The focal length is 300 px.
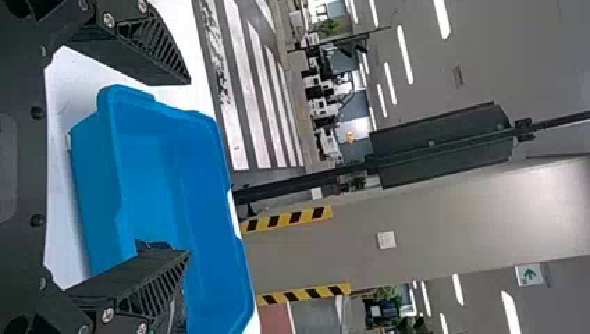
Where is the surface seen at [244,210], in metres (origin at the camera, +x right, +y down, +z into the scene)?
(-0.492, 0.401, 2.680)

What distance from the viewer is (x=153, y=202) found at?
41.7 centimetres

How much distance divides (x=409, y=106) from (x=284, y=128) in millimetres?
3494

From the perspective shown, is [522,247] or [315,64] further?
[315,64]

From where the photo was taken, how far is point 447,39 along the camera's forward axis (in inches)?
168.42

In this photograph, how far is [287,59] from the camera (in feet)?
23.029

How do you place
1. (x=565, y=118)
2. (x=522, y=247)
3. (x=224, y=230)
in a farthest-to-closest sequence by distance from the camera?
(x=522, y=247)
(x=565, y=118)
(x=224, y=230)

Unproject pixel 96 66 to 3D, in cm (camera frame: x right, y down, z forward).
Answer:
(-25.2, -12.4, 37.1)

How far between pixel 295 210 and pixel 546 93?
2320 millimetres

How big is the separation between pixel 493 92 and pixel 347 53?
441.3 centimetres

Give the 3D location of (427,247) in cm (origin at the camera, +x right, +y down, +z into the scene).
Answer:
(98.4, 62.6, 230.9)

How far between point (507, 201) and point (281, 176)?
9.669ft

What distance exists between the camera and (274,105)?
16.330 ft

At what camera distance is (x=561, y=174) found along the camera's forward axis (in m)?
2.143

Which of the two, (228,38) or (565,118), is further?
(228,38)

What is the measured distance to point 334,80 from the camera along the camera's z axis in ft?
29.101

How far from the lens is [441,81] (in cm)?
482.7

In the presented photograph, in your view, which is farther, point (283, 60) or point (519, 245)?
point (283, 60)

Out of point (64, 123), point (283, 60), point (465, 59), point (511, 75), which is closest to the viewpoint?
point (64, 123)

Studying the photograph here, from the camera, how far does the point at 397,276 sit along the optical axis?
2.348 meters

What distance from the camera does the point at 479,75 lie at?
11.792 ft

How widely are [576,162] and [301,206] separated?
2.061 meters

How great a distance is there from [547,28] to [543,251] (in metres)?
1.732
